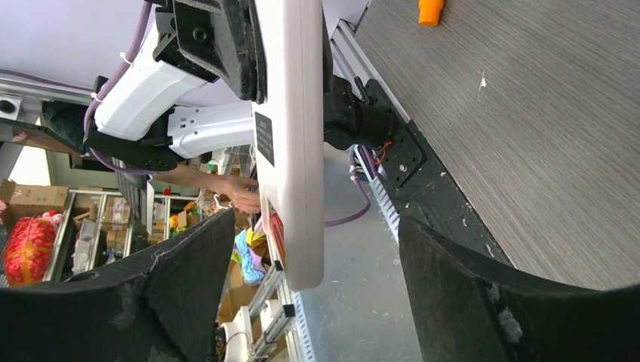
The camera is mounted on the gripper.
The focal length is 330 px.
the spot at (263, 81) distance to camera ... 4.1 inches
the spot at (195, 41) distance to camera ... 6.1 inches
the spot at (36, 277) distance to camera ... 120.3 inches
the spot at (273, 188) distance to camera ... 4.8 inches
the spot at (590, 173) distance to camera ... 10.8 inches
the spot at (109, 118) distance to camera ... 14.6 inches
